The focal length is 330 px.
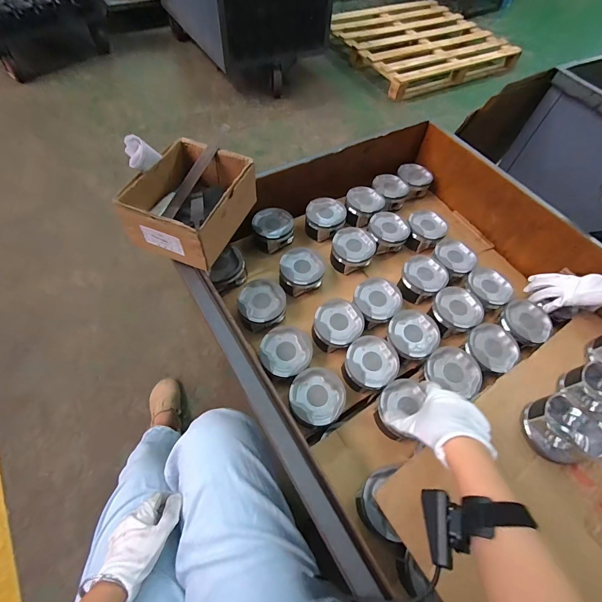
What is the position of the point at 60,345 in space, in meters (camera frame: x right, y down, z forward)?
(-0.764, 0.143, 1.035)

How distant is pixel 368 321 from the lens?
0.630 metres

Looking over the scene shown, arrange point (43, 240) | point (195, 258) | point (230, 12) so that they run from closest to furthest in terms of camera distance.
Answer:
1. point (195, 258)
2. point (43, 240)
3. point (230, 12)

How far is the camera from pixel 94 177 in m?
1.491

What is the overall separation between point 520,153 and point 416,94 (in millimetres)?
1322

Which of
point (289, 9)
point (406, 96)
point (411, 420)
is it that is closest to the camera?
point (411, 420)

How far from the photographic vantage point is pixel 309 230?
77.0cm

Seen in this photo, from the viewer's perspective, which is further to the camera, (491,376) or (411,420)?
(491,376)

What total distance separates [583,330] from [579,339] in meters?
0.036

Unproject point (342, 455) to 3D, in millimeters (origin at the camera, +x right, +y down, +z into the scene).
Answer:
(70, 259, 543)

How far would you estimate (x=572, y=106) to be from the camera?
42.69 inches

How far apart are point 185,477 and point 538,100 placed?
5.078 feet

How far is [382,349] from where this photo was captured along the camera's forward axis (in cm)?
58.4

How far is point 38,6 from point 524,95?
242.3cm

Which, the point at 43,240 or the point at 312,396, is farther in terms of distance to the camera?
the point at 43,240

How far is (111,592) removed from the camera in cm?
40.3

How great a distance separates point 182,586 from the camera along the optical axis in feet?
1.450

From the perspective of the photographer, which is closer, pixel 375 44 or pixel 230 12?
pixel 230 12

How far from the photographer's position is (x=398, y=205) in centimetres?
82.9

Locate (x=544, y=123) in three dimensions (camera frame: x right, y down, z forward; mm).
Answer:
(880, -639, 1173)

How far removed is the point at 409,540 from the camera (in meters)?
0.432

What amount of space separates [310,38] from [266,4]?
1.100 ft

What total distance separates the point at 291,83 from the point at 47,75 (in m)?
1.374
